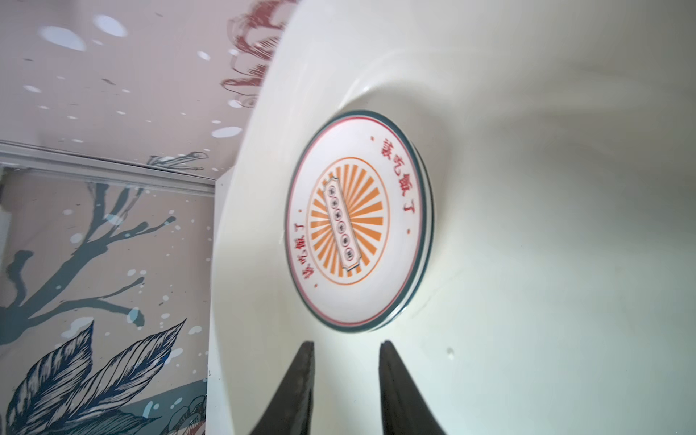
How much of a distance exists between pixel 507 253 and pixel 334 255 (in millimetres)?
142

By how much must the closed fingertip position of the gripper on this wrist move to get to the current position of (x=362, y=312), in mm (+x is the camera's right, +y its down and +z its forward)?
(14, 24, 103)

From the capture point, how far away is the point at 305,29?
0.622ft

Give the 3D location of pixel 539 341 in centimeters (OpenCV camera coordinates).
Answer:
(10.3, 6.4, 13.1)

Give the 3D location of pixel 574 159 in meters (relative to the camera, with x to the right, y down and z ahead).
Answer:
(0.118, -0.026, 0.126)

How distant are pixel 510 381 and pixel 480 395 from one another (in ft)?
0.069

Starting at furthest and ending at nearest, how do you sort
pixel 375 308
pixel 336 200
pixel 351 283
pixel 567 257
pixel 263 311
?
1. pixel 263 311
2. pixel 336 200
3. pixel 351 283
4. pixel 375 308
5. pixel 567 257

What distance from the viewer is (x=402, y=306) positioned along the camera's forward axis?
17.0 cm

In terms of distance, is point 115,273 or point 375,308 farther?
point 115,273

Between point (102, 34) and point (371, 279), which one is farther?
point (102, 34)

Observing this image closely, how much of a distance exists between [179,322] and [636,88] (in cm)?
78.0

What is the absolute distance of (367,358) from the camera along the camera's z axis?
220 millimetres

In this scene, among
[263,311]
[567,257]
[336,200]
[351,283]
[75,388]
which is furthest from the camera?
[75,388]

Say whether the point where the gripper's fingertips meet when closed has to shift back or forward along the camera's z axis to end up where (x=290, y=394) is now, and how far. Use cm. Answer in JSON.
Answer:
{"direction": "back", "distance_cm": 2.6}

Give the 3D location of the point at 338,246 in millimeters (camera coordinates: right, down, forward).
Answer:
(-8, 30, 235)

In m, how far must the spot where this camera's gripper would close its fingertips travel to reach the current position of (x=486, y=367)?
0.107

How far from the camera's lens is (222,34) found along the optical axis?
26.2 centimetres

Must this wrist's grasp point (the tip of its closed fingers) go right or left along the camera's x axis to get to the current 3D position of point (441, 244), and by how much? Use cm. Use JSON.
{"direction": "right", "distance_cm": 6.9}

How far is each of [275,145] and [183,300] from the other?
54.7cm

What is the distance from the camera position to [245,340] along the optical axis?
26.0cm

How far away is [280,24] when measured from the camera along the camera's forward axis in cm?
25.1

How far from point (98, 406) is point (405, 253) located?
70.2cm

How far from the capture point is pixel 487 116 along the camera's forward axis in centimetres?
15.5

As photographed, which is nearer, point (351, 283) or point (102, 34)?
point (351, 283)

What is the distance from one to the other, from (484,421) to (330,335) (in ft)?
0.491

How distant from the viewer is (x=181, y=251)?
614 mm

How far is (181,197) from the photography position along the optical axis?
2.063 ft
